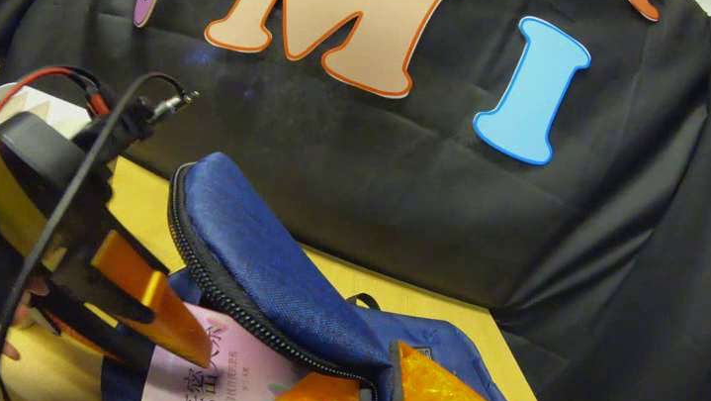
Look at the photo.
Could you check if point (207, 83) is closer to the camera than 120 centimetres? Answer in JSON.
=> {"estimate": true}
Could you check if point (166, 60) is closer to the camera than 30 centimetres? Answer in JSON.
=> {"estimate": false}
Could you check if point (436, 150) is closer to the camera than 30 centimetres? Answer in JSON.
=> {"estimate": false}
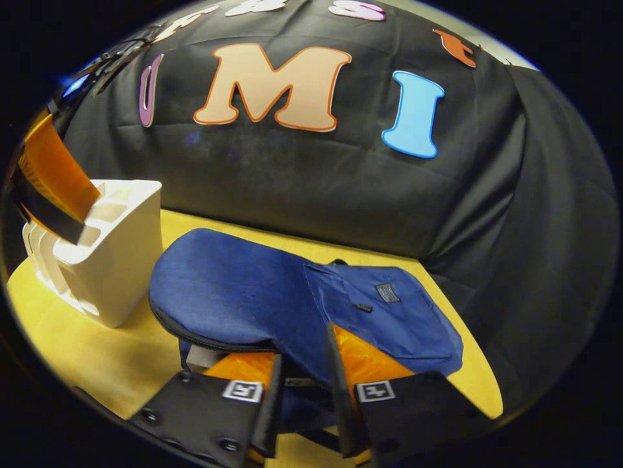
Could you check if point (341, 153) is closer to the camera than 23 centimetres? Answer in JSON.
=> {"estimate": false}
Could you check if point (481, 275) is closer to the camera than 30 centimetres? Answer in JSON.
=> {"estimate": false}
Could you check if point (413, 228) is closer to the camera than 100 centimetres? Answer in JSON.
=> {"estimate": true}
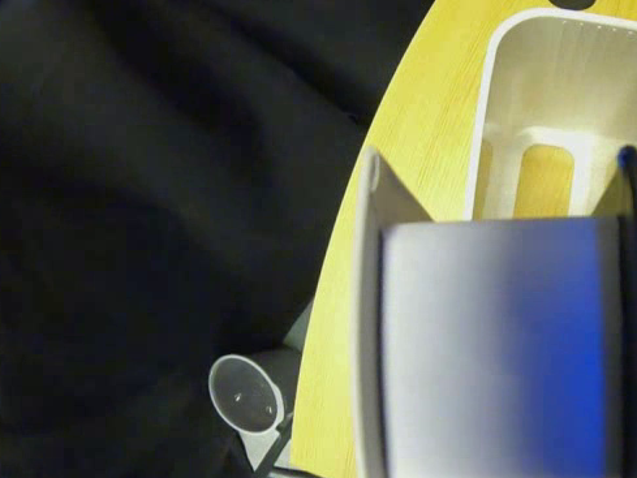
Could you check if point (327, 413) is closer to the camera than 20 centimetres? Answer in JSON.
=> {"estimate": false}
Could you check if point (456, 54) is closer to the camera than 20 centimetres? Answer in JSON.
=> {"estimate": false}
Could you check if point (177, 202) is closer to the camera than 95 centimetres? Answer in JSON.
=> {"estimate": true}
